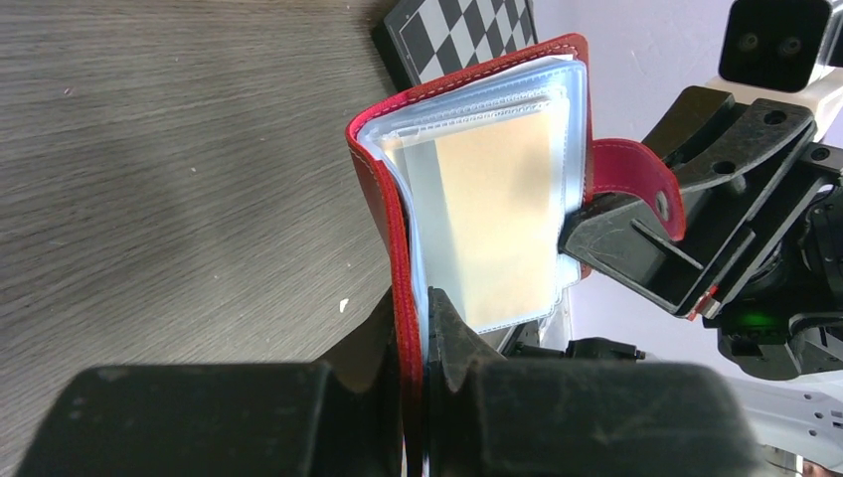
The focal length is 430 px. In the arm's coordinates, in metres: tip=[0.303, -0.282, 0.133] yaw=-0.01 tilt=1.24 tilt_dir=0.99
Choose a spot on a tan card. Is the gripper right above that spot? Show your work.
Tan card: at (497, 219)
Spot straight below the gripper: (212, 282)
Gap right in the image: about 0.011 m
Gap up in the image: about 0.025 m
Image right, in the arm's axes = (cos(yaw), sin(yaw)) = (cos(-0.01), sin(-0.01)) = (1.000, -0.010)
Image up, in the arm's axes = (-sin(yaw), cos(yaw)) = (0.010, 1.000)
Move = gap right * image right + gap up * image up = 0.011 * (1.000, -0.010) + 0.025 * (0.010, 1.000) = (0.011, 0.025) m
Target = tip + move = (0.303, -0.282) + (0.011, 0.025) = (0.314, -0.257) m
Length of the move = sqrt(0.011^2 + 0.025^2) = 0.027 m
Lined up (within 0.02 m)? 0.027 >= 0.02, so no
